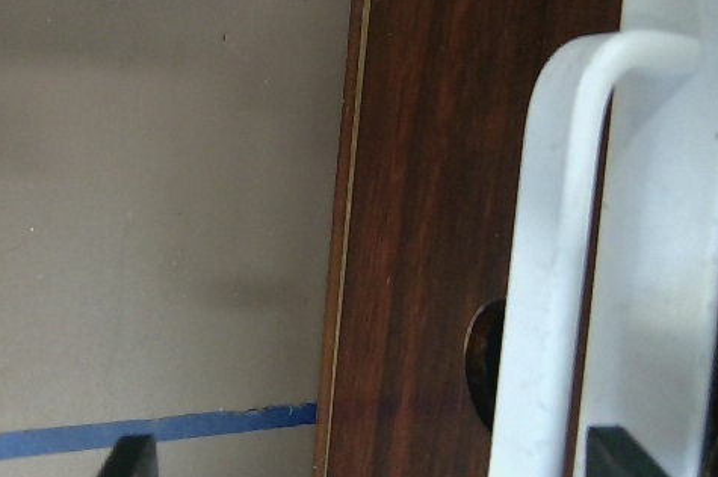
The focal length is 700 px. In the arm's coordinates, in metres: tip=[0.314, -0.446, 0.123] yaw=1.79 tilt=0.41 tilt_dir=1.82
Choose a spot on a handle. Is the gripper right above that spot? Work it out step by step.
Handle: at (671, 68)
Where the gripper would land: (218, 313)
Offset right in the image ~ 0.047 m
Offset up in the image ~ 0.083 m
Image right, in the arm's axes = (cos(yaw), sin(yaw)) = (cos(1.79), sin(1.79)) = (-0.217, 0.976)
Image up, in the arm's axes = (-sin(yaw), cos(yaw)) = (-0.976, -0.217)
Move = offset right * image right + offset up * image up = 0.047 * (-0.217, 0.976) + 0.083 * (-0.976, -0.217) = (-0.091, 0.028) m
Goal = tip + move = (0.314, -0.446) + (-0.091, 0.028) = (0.223, -0.418) m
Distance to move = sqrt((-0.091)**2 + 0.028**2) = 0.095 m
Lined up (within 0.02 m)? 0.095 >= 0.02, so no
